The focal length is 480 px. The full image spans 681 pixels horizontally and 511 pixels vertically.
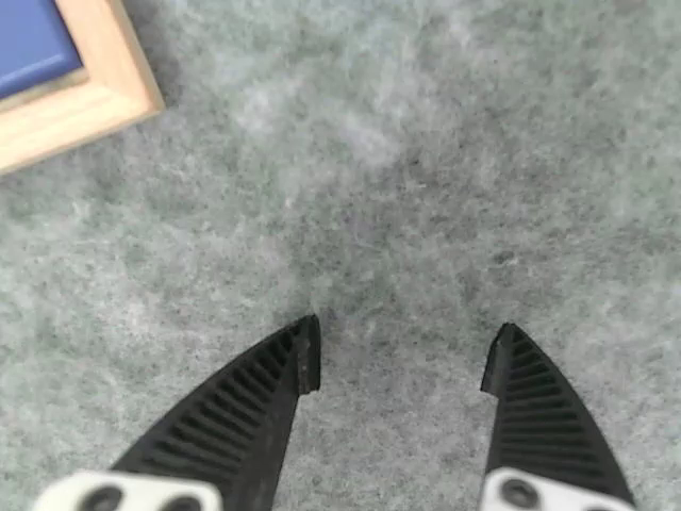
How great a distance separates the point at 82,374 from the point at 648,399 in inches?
5.91

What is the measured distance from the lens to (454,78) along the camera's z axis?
0.359 feet

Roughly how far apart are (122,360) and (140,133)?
57mm

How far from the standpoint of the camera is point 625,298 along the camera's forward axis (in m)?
0.12

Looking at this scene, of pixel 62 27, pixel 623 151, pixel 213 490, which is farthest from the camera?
pixel 623 151

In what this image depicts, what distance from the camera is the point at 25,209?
0.368 ft

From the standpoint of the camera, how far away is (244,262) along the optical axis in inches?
4.62

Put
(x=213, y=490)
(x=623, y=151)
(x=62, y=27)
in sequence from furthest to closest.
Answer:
(x=623, y=151), (x=62, y=27), (x=213, y=490)

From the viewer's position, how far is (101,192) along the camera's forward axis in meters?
0.11

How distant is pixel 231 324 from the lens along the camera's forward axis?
121mm

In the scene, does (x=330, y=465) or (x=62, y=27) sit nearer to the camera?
(x=62, y=27)

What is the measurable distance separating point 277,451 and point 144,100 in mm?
76

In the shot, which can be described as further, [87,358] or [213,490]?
[87,358]

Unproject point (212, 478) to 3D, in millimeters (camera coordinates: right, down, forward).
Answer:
(-22, 36, 78)

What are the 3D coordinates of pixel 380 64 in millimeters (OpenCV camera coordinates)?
(7, -43, 108)

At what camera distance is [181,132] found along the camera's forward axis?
0.11 metres

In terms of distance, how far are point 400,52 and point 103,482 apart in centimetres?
9.9

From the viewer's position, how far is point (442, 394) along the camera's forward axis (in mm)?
128

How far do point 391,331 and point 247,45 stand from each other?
7.6cm

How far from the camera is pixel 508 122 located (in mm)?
112

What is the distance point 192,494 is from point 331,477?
0.227ft

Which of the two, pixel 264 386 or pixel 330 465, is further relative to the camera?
pixel 330 465

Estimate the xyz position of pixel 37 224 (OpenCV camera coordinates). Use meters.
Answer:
(-0.073, -0.007, 0.113)
